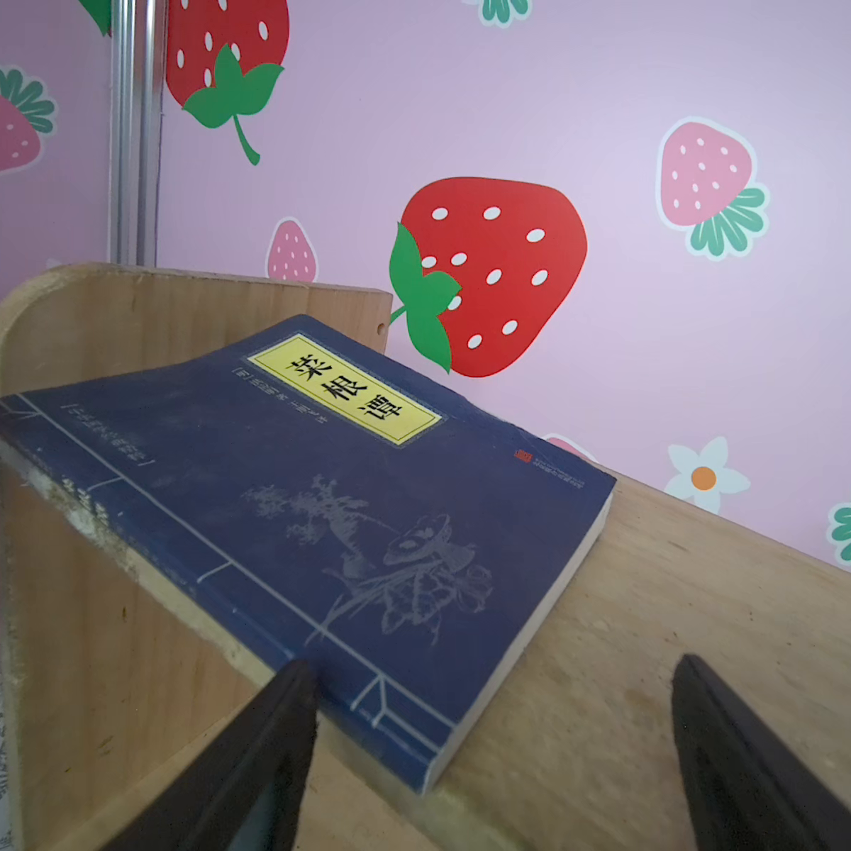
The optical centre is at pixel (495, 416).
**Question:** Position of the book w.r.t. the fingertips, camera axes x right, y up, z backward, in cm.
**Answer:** [-3.5, 2.0, -4.7]

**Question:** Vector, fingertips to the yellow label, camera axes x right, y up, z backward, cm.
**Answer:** [-9.0, 7.4, -12.5]

